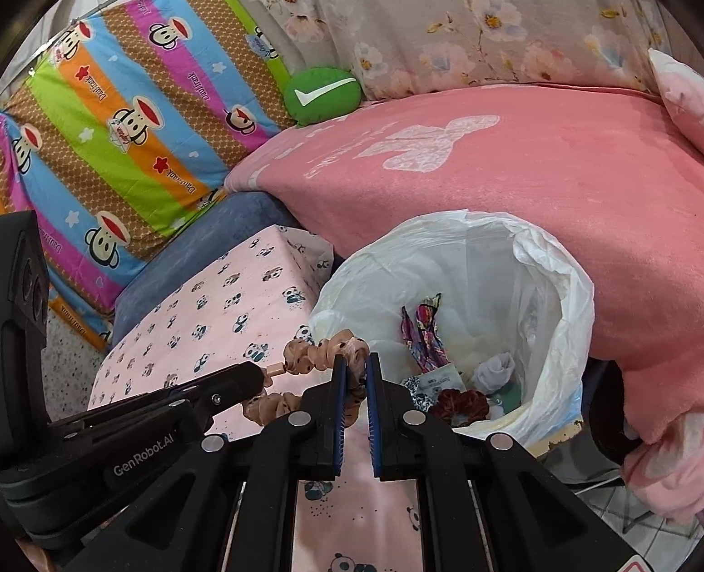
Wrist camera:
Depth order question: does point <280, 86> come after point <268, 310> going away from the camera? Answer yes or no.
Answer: Yes.
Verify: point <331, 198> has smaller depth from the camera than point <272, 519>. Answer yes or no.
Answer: No.
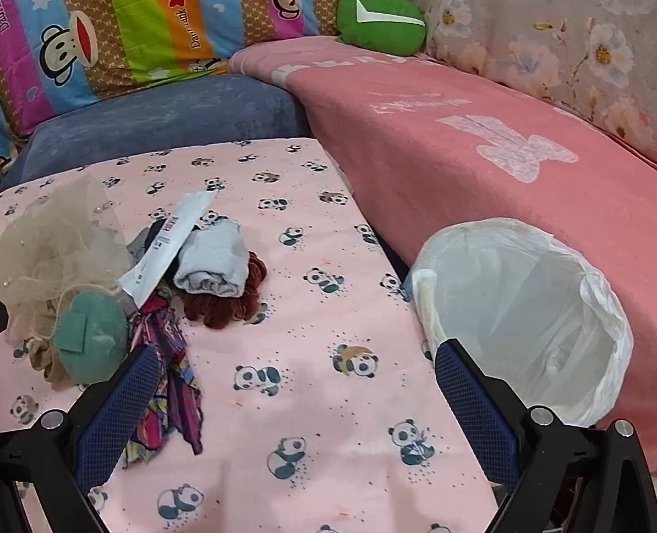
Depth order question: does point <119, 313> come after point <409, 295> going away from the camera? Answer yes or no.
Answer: No.
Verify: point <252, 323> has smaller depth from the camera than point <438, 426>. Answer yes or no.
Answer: No.
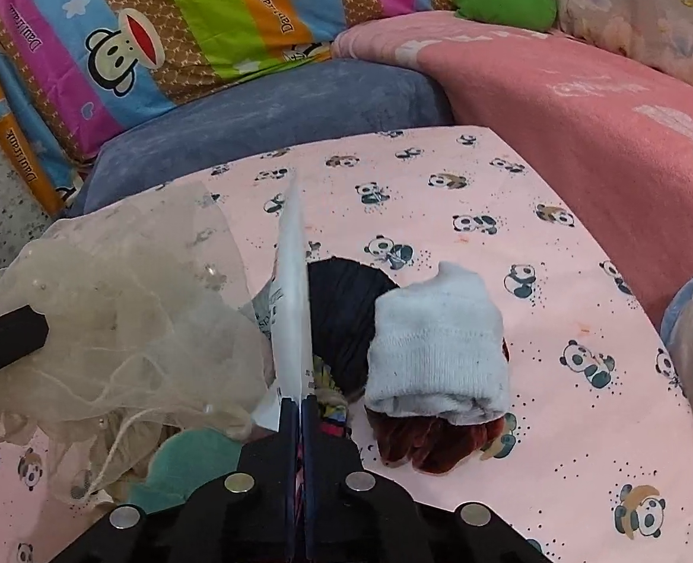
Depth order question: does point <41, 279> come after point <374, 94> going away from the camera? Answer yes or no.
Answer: No.
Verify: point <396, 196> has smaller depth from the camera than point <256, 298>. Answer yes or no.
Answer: No.
